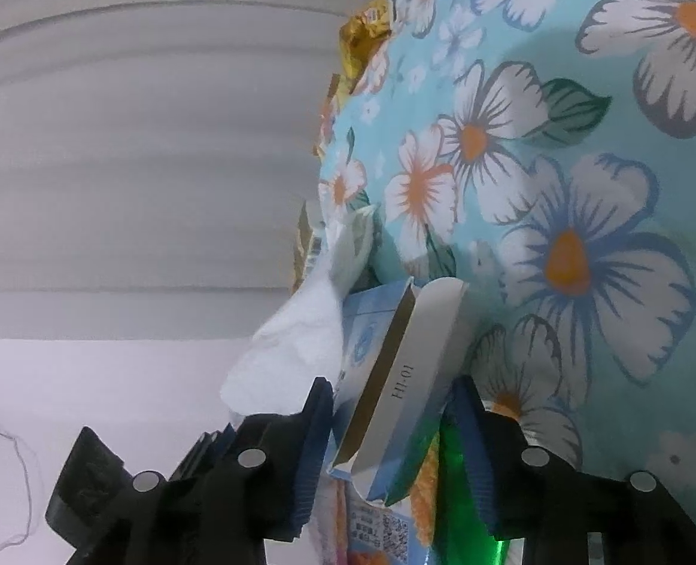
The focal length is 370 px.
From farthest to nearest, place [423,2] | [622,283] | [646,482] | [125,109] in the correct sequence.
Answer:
[125,109] → [423,2] → [622,283] → [646,482]

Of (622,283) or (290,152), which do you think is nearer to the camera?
(622,283)

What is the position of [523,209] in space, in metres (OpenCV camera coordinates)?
(0.062, -0.027, 0.122)

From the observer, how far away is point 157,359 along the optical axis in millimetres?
1106

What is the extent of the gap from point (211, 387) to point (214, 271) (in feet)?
1.26

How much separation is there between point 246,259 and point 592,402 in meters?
1.16

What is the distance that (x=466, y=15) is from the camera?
0.15 meters

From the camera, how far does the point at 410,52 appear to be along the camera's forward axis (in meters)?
0.20

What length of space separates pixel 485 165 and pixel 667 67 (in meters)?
0.09

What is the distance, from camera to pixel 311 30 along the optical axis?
81.0cm

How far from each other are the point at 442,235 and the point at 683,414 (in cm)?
13.0

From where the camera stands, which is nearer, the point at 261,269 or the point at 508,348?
the point at 508,348

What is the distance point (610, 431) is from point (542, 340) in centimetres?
4.0

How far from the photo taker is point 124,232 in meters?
1.00

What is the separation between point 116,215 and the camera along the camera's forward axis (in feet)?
3.17

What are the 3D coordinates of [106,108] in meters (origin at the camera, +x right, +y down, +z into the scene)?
(-0.674, -0.475, 0.776)

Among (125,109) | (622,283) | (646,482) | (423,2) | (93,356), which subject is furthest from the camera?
(93,356)

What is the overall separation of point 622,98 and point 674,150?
0.02m

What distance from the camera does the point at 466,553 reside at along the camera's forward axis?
12.7 centimetres

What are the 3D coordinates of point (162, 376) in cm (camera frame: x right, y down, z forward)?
(-62.8, 30.3, 110.9)

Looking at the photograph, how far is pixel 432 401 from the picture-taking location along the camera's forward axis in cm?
10.6

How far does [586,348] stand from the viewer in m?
0.10

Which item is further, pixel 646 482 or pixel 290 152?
pixel 290 152
